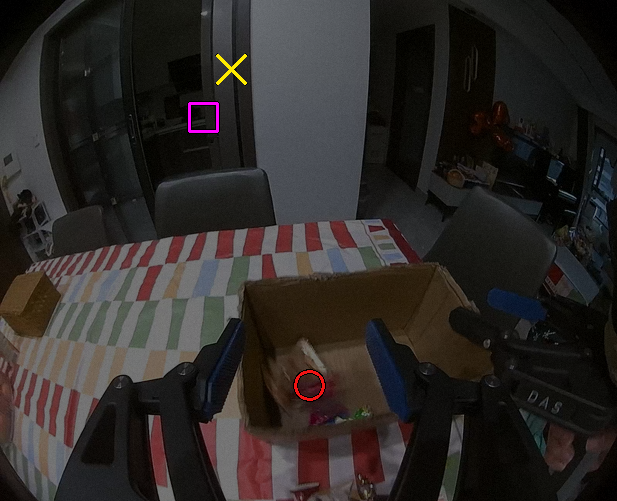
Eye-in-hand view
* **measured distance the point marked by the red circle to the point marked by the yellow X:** 1.370 m.
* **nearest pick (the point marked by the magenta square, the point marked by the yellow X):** The point marked by the yellow X.
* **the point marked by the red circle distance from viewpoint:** 0.269 m.
